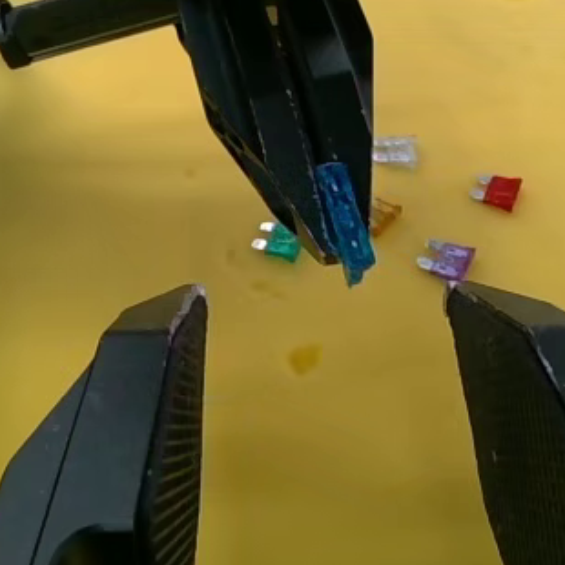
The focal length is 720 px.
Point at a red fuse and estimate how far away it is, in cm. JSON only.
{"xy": [502, 190], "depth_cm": 29.7}
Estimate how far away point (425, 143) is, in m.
0.324
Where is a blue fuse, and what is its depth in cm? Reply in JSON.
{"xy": [350, 236], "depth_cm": 12.3}
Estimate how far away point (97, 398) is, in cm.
6.9
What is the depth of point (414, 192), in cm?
30.3
